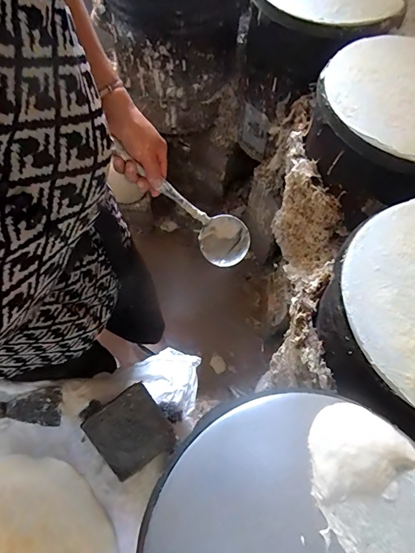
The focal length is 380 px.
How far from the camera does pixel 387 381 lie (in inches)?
20.15

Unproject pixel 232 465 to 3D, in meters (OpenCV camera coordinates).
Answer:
(0.030, 0.234, 0.469)

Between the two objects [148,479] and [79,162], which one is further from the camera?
[148,479]

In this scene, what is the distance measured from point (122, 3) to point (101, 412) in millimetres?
1054

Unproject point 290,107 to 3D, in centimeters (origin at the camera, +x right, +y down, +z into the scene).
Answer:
(23.7, -48.2, 108.7)

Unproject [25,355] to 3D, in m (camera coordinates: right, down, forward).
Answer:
(-0.248, 0.108, 0.520)

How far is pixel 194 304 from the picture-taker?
1.574 metres

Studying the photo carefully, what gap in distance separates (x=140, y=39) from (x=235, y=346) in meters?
1.053

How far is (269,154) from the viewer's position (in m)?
1.227

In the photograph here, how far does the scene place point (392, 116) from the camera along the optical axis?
74.5 centimetres

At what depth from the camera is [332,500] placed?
1.418 ft

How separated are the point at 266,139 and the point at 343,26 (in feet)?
1.206

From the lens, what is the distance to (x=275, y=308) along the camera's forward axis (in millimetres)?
1259

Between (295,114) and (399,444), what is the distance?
898 mm

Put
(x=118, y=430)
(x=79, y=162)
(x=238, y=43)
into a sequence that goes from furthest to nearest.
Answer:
(x=238, y=43) → (x=118, y=430) → (x=79, y=162)

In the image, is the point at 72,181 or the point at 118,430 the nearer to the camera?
the point at 72,181

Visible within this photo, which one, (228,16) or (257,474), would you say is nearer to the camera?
(257,474)

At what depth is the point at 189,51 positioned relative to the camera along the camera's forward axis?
1090 millimetres

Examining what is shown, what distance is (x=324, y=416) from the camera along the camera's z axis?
472 millimetres

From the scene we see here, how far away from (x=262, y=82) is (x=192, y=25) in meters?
0.249

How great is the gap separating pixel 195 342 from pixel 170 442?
0.751m

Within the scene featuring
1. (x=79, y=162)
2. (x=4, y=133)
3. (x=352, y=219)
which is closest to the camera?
(x=4, y=133)

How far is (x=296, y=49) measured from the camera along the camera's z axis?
1005mm
